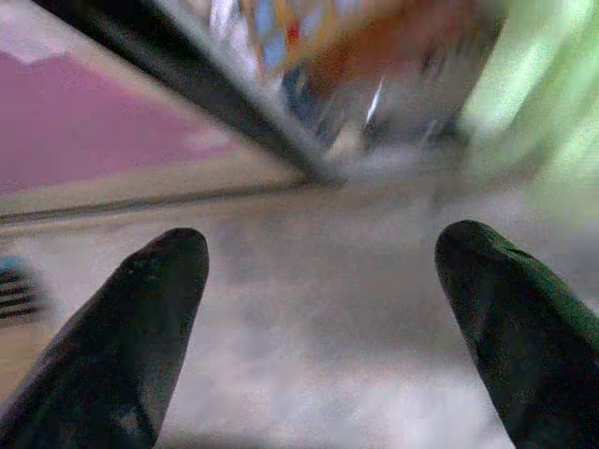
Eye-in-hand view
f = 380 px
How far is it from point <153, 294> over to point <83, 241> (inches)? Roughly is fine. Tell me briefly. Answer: roughly 35 inches
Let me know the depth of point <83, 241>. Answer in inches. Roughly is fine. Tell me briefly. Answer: I'd say 33 inches.
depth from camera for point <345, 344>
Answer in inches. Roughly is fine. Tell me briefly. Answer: Somewhere near 25 inches.
